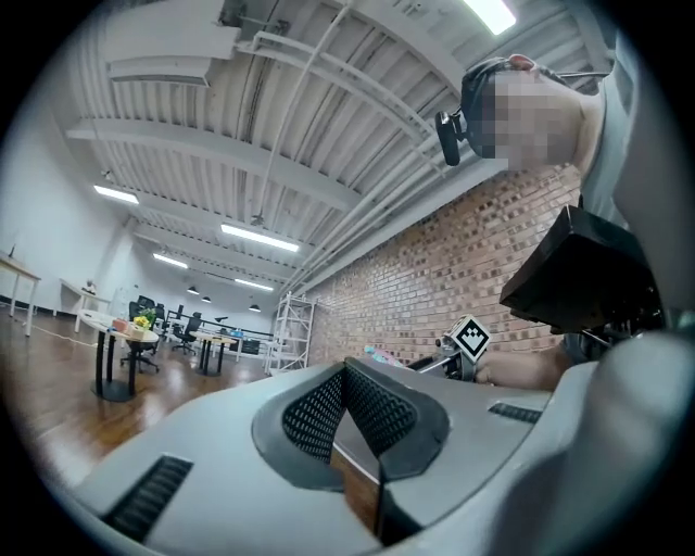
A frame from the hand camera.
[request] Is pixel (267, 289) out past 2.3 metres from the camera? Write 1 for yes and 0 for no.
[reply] 1
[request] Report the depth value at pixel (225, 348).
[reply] 4.58 metres
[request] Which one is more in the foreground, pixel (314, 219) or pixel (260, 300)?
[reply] Pixel (314, 219)
